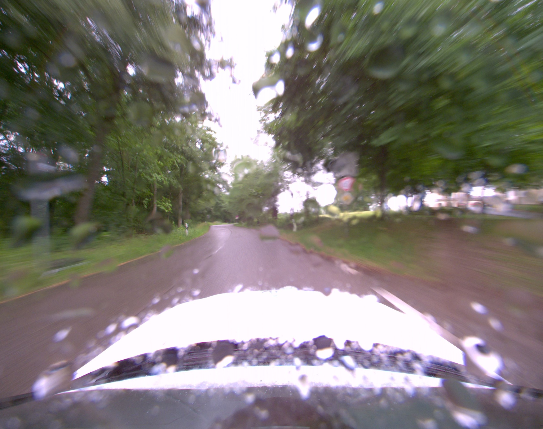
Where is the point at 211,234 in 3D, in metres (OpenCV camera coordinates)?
(-5.56, 1.78, 17.63)

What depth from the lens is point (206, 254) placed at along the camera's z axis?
7815 millimetres

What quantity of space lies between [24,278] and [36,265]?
30cm

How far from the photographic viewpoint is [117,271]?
6697 mm

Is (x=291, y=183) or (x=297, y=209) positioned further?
(x=291, y=183)

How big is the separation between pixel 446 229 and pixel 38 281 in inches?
446

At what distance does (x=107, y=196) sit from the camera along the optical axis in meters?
13.7

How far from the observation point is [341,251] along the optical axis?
7363 mm

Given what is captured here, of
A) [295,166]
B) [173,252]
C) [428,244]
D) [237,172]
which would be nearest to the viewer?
[428,244]

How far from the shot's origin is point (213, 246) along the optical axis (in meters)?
9.91

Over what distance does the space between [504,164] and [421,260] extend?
22.7 m

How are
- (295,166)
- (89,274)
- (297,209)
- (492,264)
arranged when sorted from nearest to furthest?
(492,264) → (89,274) → (295,166) → (297,209)

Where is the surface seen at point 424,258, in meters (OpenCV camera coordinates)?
(4.05, 1.21, 5.50)

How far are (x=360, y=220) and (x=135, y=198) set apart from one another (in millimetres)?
17950

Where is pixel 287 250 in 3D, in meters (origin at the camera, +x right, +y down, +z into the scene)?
(0.48, 1.51, 8.25)

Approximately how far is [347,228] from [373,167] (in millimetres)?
3019

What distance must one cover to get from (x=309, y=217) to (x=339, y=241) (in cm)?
1006

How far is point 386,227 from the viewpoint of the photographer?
26.3 feet

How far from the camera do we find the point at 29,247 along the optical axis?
5.28m

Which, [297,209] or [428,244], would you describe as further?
[297,209]

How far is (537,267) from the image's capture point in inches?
174

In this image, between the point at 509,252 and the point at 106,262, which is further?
the point at 106,262

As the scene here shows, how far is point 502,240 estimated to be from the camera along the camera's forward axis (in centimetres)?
539
